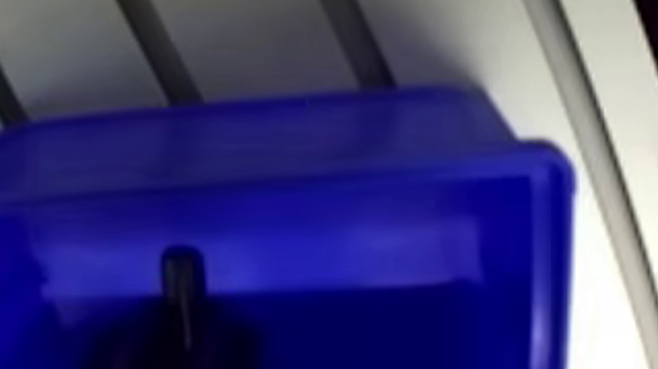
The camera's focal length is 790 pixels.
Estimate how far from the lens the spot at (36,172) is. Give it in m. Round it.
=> Depth: 0.16 m.
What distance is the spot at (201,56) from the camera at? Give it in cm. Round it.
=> The depth is 21 cm.
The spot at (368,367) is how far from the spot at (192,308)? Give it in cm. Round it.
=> Close to 8 cm.
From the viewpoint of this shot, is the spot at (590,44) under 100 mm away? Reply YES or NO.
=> NO
